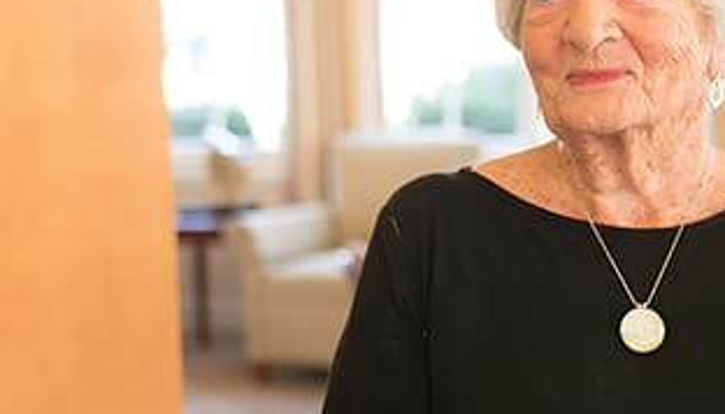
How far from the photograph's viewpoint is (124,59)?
297cm

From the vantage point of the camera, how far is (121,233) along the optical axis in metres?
3.00

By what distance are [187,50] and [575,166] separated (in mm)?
6493

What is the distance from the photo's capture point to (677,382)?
1.61 m

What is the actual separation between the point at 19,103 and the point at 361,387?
1.45m

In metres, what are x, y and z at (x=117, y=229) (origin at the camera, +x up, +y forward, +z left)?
(-0.04, 3.00, 0.49)

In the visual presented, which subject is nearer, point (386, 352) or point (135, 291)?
point (386, 352)

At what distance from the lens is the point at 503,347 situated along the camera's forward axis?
1641 mm

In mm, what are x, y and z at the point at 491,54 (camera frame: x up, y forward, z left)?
(804, 7776, -682)

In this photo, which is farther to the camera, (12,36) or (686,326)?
(12,36)

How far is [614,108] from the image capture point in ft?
5.40

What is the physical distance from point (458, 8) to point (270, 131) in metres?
1.21

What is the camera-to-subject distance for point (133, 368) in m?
3.04

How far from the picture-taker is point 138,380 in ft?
9.99

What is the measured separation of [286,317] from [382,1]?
1.90 meters

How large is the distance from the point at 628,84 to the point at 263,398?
4.91 meters

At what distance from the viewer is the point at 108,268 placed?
3.00 m

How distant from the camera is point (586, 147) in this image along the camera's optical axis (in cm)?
169

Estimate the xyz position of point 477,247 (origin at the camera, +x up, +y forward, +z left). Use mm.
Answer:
(-46, 1688, -131)

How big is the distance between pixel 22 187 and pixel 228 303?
5.06 meters

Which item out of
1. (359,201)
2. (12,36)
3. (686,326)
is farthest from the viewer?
(359,201)

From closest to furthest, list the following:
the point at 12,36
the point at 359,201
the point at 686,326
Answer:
the point at 686,326 → the point at 12,36 → the point at 359,201

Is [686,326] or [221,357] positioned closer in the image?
[686,326]
